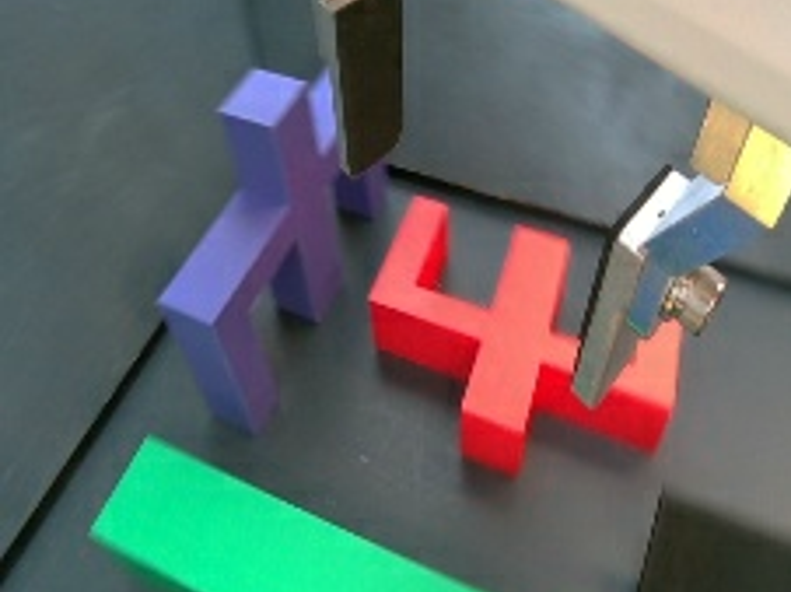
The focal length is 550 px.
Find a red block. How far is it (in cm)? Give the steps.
Position in the image: (512, 362)
Edges: (369, 300), (674, 401)
Apparent size = √((674 - 369)² + (401 - 300)²) = 321 px
Physical size ≈ 15.4 cm
Depth = focal length · physical size / apparent size = 550 · 15.4 / 321 = 26.4 cm
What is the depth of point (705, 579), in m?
0.22
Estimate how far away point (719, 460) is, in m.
0.27
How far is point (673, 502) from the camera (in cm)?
22.1
